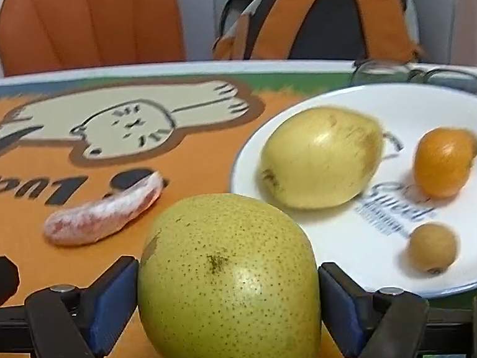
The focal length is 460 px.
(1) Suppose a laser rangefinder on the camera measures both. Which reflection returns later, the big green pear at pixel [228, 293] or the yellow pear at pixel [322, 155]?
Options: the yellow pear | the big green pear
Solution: the yellow pear
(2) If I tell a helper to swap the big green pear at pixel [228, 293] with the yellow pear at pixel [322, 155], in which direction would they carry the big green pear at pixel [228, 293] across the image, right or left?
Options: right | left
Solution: right
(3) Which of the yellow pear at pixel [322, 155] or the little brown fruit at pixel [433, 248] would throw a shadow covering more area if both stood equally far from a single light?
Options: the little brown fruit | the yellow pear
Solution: the yellow pear
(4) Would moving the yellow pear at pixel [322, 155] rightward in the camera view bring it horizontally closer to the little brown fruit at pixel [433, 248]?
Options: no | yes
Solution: yes
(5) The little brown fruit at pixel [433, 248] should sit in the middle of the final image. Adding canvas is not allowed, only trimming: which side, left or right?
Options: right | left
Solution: left
